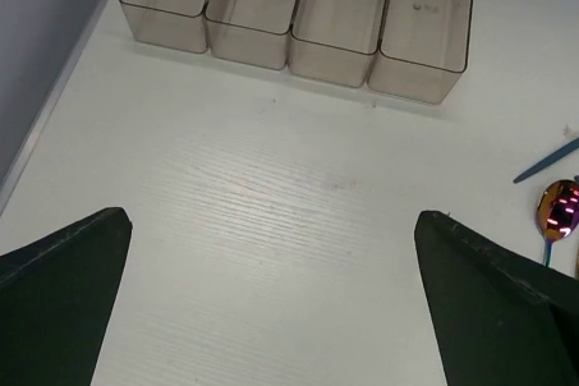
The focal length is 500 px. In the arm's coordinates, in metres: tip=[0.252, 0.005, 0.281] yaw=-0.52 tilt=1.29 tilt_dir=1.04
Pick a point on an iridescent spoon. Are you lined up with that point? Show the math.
Iridescent spoon: at (560, 208)
Going straight down, the gripper lands at: (261, 318)
Error right in the picture ≈ 0.251 m
Error up in the picture ≈ 0.089 m
Picture right, in the arm's axes = (cos(yaw), sin(yaw)) = (cos(-0.52), sin(-0.52)) = (0.868, -0.497)
Picture up, in the arm's axes = (-sin(yaw), cos(yaw)) = (0.497, 0.868)
Move = error right × picture right + error up × picture up = 0.251 × (0.868, -0.497) + 0.089 × (0.497, 0.868) = (0.262, -0.047) m
New position = tip + move = (0.252, 0.005) + (0.262, -0.047) = (0.514, -0.042) m
Length of the move = √(0.262² + (-0.047)²) = 0.266 m
Lined up (within 0.02 m)? 0.266 ≥ 0.02, so no
